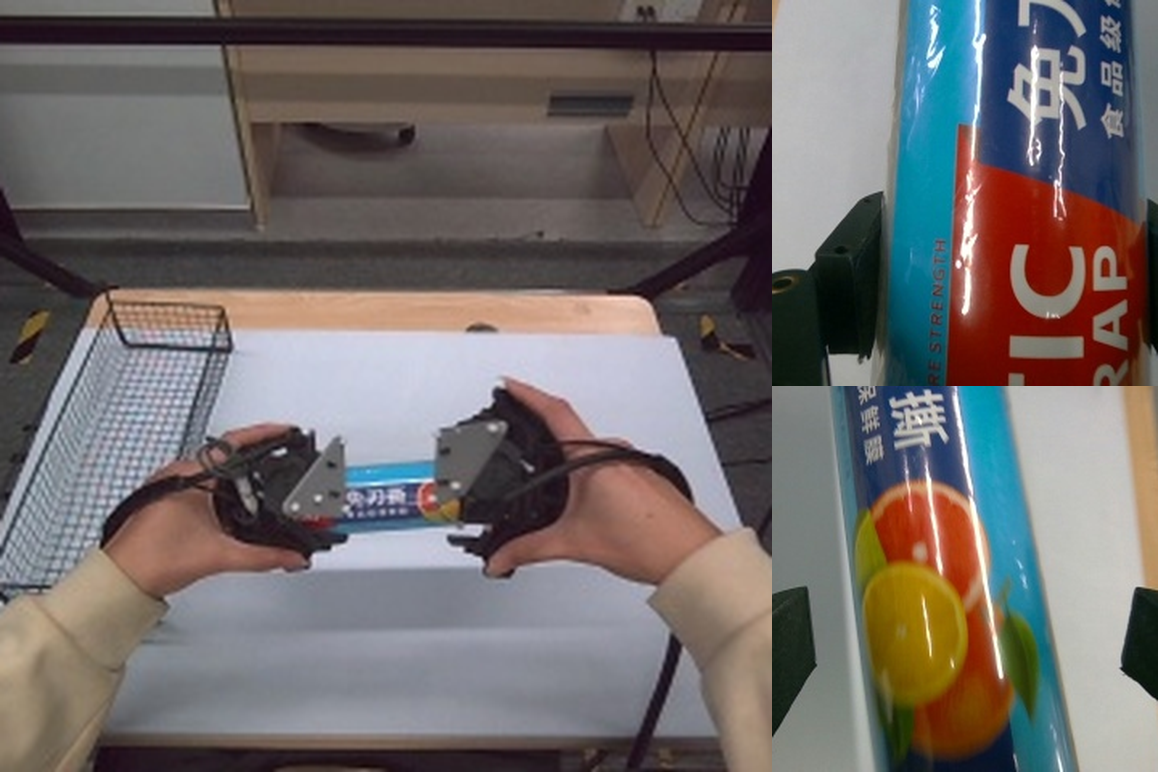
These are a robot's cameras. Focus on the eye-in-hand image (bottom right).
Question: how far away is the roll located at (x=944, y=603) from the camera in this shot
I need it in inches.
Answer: Maybe 4 in.

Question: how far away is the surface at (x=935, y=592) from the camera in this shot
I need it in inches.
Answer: Maybe 4 in.

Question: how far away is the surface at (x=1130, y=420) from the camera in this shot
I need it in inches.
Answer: Maybe 18 in.

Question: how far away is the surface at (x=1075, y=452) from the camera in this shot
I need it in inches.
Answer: Maybe 15 in.

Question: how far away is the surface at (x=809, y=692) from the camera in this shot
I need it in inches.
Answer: Maybe 9 in.

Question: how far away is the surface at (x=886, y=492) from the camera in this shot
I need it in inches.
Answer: Maybe 4 in.

